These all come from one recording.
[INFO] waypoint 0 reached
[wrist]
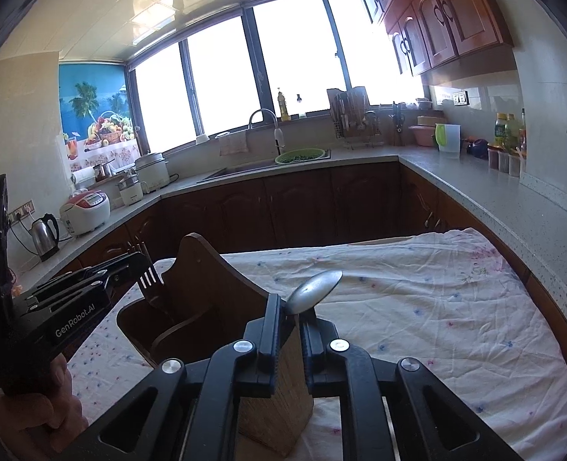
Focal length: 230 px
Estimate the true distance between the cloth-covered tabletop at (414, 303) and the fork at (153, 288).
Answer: approximately 311 millimetres
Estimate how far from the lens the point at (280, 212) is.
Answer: approximately 1268 millimetres
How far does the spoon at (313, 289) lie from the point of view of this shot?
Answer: approximately 106 millimetres
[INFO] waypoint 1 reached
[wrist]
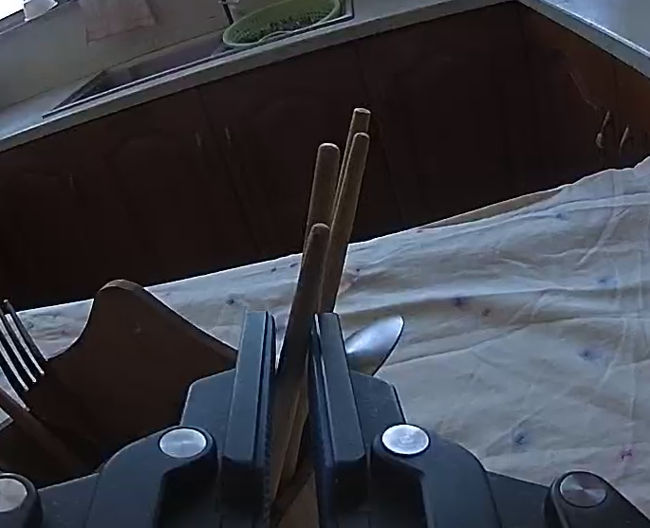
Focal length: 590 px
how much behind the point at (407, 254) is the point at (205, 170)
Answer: approximately 836 millimetres
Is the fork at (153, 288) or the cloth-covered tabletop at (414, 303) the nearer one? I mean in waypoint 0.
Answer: the fork
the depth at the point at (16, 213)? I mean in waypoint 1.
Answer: approximately 1396 millimetres
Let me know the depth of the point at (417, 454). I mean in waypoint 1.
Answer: approximately 81 millimetres
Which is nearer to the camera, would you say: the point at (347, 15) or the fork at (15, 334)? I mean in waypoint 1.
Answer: the fork at (15, 334)
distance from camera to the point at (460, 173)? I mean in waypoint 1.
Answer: approximately 1288 millimetres
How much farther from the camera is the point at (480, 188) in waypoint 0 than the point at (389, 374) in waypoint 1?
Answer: 73 millimetres
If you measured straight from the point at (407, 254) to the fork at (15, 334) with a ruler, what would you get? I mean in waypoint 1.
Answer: approximately 316 millimetres
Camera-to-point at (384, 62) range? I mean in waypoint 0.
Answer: approximately 1346 millimetres
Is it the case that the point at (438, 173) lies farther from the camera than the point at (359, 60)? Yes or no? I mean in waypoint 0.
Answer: no
